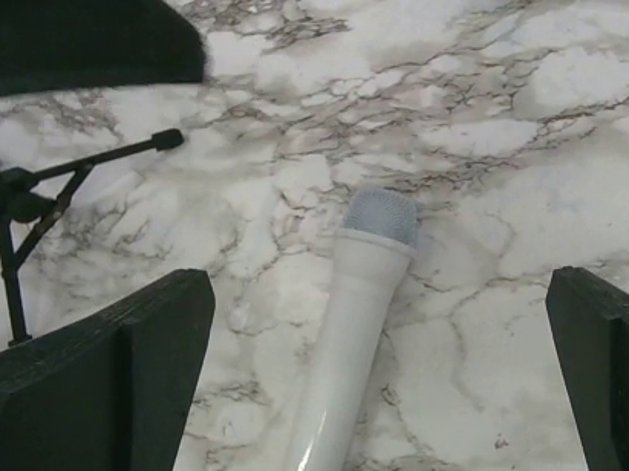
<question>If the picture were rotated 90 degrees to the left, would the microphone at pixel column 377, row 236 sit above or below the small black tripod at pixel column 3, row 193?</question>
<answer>above</answer>
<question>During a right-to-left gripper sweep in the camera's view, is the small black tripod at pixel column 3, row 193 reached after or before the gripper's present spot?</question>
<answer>after</answer>
